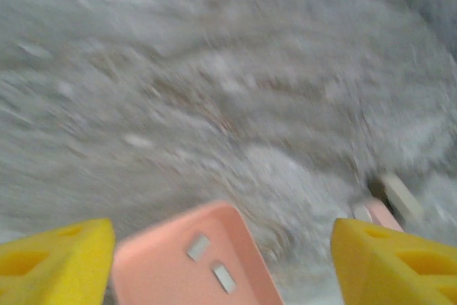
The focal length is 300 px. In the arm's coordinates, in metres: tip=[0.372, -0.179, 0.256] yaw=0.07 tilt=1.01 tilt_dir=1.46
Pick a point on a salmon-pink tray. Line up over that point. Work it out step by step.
Salmon-pink tray: pixel (161, 275)
Spot straight below the gripper: (156, 278)
Gap right in the picture ≈ 0.004 m
Gap up in the picture ≈ 0.003 m
Picture right, in the arm's axes = (cos(yaw), sin(yaw)) = (cos(0.07), sin(0.07)) = (0.998, 0.070)
Picture up, in the arm's axes = (-sin(yaw), cos(yaw)) = (-0.070, 0.998)
Move = gap right × picture right + gap up × picture up = 0.004 × (0.998, 0.070) + 0.003 × (-0.070, 0.998) = (0.004, 0.003) m
Goal = tip + move = (0.372, -0.179) + (0.004, 0.003) = (0.376, -0.176) m
Distance to move = √(0.004² + 0.003²) = 0.005 m
Lined up already (within 0.02 m)? 0.005 < 0.02, so yes
